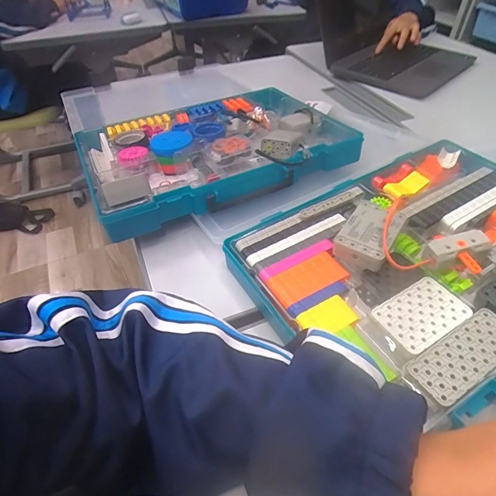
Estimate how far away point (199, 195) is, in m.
0.485
